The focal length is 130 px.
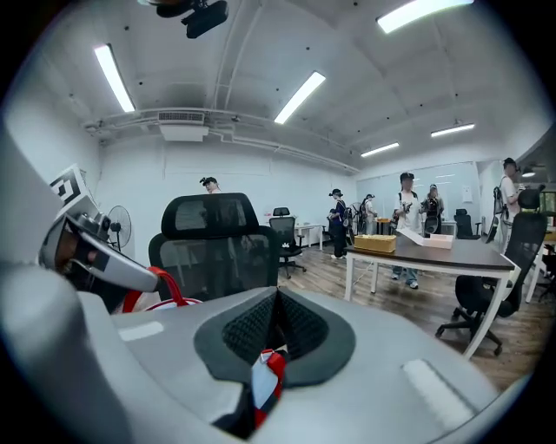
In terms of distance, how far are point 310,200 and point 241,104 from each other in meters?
3.216

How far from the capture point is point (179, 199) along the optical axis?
1.384 feet

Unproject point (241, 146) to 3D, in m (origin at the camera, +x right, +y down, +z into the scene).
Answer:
(-0.919, -1.927, 3.034)

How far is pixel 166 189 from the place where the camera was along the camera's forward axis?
90.86 inches

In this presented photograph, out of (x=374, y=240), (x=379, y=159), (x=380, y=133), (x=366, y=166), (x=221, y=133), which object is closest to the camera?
(x=374, y=240)

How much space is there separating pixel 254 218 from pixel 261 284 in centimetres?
25.1

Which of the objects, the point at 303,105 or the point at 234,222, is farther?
the point at 303,105

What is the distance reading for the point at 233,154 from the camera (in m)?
2.954

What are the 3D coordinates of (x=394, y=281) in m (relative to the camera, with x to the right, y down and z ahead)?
(1.778, 0.906, 1.499)

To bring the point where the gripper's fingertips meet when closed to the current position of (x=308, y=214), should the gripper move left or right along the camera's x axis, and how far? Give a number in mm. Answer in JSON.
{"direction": "right", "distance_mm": 967}

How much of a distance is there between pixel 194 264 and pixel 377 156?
6.036 metres

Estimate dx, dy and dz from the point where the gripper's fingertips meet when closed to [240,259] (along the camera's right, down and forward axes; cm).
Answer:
(-13.5, 9.0, 36.8)

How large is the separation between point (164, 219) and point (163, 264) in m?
0.169

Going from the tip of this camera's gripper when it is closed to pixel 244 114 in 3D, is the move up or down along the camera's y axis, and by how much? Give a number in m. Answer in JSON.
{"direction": "up", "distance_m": 2.036}

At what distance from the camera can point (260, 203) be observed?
330.2cm

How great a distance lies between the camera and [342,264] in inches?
97.78

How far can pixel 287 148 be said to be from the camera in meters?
3.092

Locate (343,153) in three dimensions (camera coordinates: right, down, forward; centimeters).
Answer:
(262.1, -275.8, 456.5)

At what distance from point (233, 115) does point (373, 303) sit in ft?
13.246

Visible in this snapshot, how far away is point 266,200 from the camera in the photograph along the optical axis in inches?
133.04

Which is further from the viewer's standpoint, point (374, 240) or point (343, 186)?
point (343, 186)

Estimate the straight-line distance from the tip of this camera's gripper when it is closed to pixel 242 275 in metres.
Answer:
0.411

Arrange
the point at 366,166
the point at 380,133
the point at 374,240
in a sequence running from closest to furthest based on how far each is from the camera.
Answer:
the point at 374,240 < the point at 380,133 < the point at 366,166

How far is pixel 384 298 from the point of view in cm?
121.2

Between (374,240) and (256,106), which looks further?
(256,106)

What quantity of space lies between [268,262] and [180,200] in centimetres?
41.0

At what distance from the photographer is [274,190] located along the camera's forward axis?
3470 millimetres
